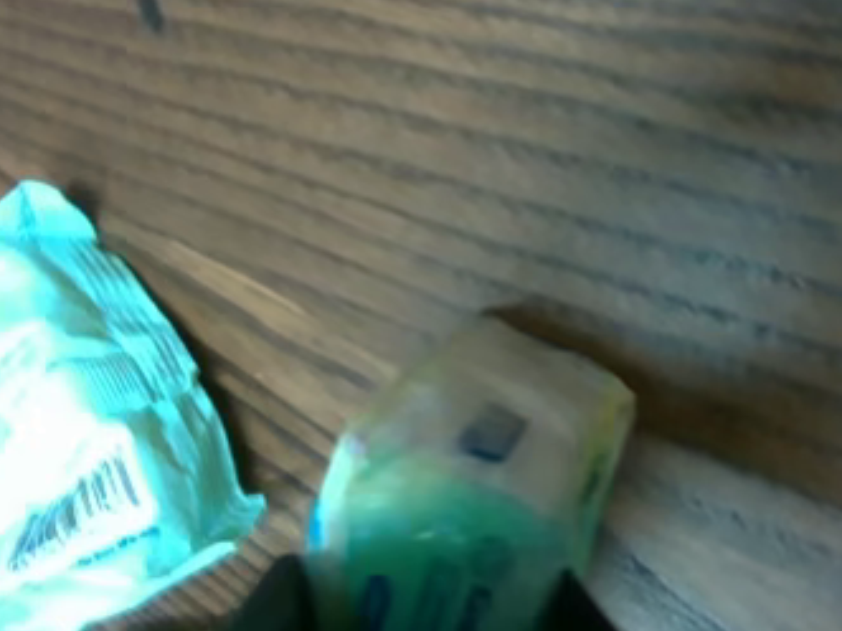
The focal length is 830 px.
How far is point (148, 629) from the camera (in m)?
0.164
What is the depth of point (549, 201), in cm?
11.9
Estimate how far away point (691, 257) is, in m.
0.112
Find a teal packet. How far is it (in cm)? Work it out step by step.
Position in the image: (478, 454)
Opposite edges: (323, 491), (556, 577)
Size in pixels = √((556 − 323)² + (577 − 491)²) = 248 px
Actual size ≈ 2.5 cm
Distance from the camera = focal length × actual size ÷ size in pixels = 830 × 2.5 ÷ 248 = 8.4 cm
